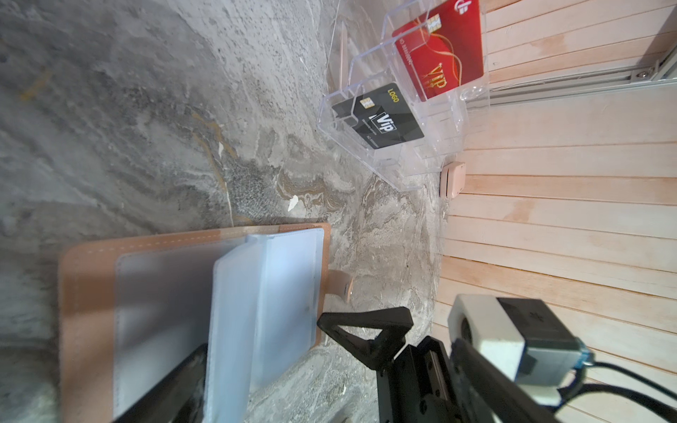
To get the tool pointing straight at the red card near (440, 53), which way do I go and by how much? Give it in inches. Answer in JSON. Count left and up as positive.
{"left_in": -3.3, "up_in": 4.4}
Could you tell me how far to the left or right the black card near (386, 125) is from the fingers? Give it in inches. Answer in JSON. Positive means left.
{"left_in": -1.9}
Can you tell how far the black card near (386, 125) is from the camera? Give it in inches. Answer in JSON.
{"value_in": 8.4}
The red card near (440, 53): still ahead of the fingertips after they advance 10in in the direction they face? Answer in JSON.
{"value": false}
